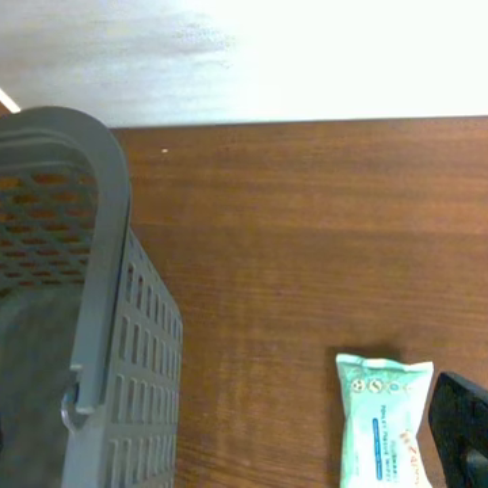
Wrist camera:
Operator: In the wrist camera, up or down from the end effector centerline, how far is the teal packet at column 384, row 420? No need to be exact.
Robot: 23 cm down
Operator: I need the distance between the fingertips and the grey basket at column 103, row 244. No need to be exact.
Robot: ~14 cm
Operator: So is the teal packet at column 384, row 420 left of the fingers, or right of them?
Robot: right
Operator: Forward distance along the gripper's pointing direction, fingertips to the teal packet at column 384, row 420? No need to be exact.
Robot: ~21 cm
